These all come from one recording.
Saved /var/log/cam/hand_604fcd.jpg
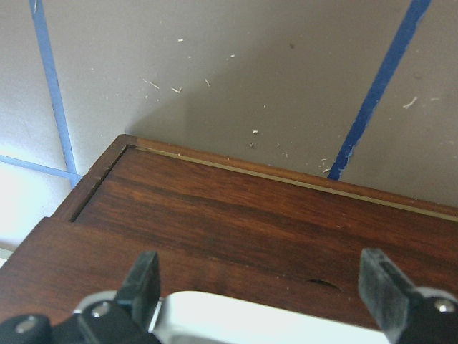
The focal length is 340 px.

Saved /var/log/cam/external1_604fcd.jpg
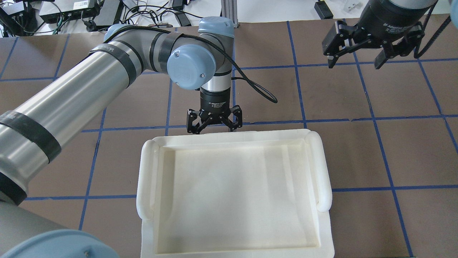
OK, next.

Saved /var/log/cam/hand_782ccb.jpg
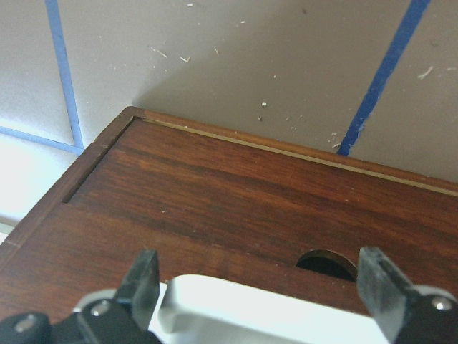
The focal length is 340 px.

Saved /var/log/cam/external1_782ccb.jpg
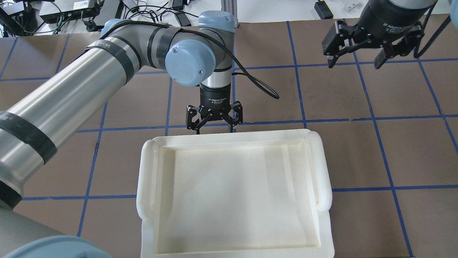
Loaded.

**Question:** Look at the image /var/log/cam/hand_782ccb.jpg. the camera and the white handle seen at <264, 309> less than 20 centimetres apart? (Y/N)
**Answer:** Y

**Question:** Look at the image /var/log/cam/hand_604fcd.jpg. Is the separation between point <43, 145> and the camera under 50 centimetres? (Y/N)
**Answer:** Y

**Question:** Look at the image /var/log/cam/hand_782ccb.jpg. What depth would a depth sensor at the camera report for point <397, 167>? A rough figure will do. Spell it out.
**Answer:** twenty-seven centimetres

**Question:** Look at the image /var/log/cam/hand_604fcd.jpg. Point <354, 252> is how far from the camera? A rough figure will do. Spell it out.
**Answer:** twenty-three centimetres

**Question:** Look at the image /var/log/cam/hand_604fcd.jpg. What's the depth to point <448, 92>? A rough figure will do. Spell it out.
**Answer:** twenty-one centimetres

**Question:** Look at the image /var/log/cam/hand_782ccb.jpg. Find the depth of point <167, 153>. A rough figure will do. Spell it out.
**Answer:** twenty-five centimetres

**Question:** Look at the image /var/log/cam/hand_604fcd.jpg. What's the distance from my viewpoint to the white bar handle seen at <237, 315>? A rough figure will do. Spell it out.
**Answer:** eighteen centimetres

